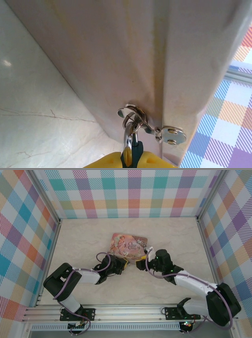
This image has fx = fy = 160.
[request] L/R offset to the shackle at (128, 137) from the tips?
[reply] left: 0.1 cm
[request] What's the approach distance from the fingertips to the hasp at (133, 113)?
[reply] 1.4 cm
[request] how far away is the shackle at (128, 137) from the camera in this shot
1: 9.0 cm
2: 6.0 cm
[reply] 1: 9.0 cm
[request] What side-to-side motion aligns the claw with the hasp at (133, 113)?
[reply] right: 0.2 cm
